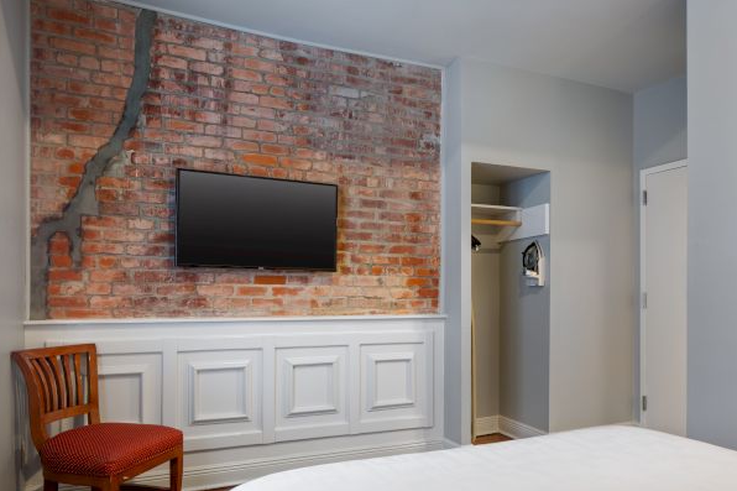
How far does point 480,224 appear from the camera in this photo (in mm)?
4026

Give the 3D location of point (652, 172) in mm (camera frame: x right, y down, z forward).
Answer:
(2084, -536, 3935)

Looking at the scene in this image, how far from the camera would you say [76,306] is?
2.72m

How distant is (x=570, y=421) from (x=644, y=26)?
8.42 feet

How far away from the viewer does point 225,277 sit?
10.0 ft

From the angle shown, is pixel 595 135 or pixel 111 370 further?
pixel 595 135

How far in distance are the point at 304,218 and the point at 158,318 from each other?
3.22ft

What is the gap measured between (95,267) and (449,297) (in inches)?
83.6

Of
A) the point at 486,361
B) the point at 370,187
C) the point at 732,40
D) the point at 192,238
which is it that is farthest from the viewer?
the point at 486,361

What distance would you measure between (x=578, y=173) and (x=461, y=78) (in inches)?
44.1

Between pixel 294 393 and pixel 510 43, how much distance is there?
250 centimetres

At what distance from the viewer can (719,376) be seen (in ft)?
7.83

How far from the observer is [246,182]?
3044mm

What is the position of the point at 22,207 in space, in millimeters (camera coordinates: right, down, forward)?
(-1673, -185, 2586)

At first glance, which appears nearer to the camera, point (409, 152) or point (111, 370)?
point (111, 370)

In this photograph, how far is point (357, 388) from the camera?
3.30m

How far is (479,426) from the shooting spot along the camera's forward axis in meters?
4.02

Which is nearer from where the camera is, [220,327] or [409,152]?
[220,327]

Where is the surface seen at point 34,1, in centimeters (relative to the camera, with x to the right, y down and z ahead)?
(-167, -122, 267)

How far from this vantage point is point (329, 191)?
3.25 meters

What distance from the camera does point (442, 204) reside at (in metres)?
3.65

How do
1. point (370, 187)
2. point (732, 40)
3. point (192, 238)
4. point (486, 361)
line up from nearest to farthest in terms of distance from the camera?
point (732, 40), point (192, 238), point (370, 187), point (486, 361)

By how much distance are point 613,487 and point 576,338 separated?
2549 millimetres
